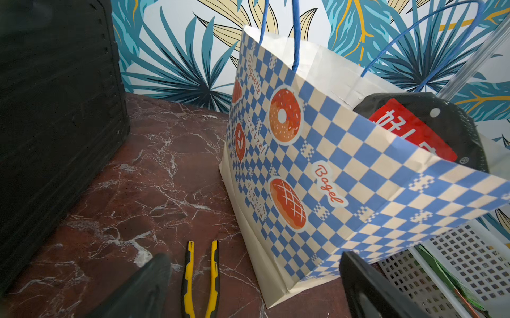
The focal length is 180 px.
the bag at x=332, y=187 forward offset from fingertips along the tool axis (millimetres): 45
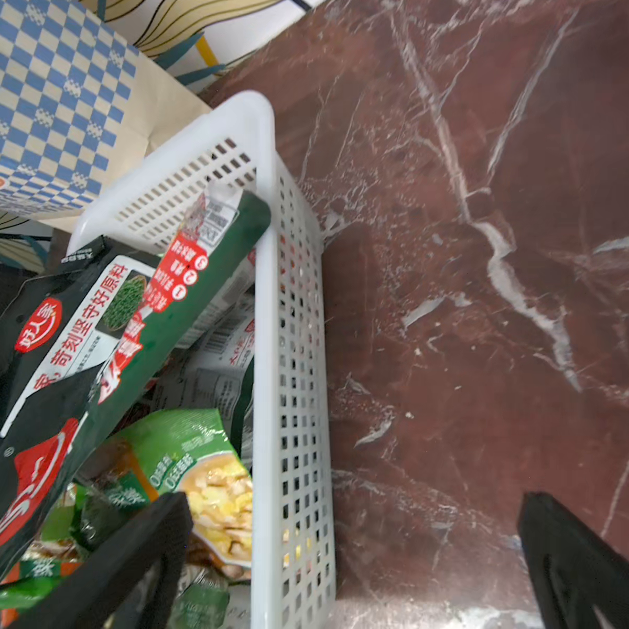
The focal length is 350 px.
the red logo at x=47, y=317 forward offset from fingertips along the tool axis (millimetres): 199
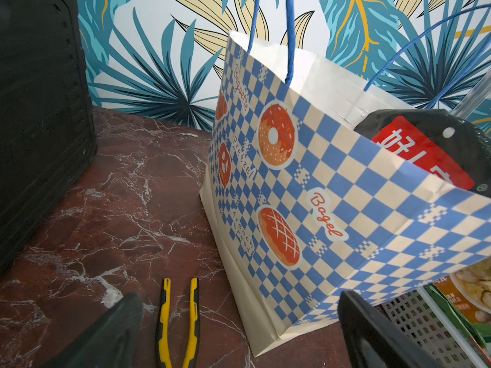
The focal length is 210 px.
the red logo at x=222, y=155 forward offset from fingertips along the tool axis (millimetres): 185
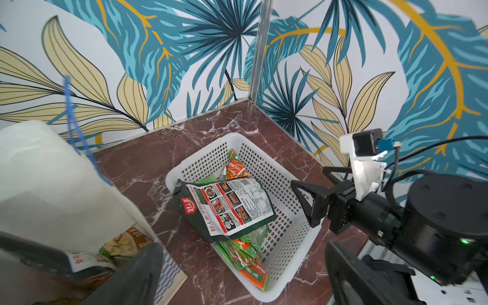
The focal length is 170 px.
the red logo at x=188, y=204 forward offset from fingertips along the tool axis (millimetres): 223
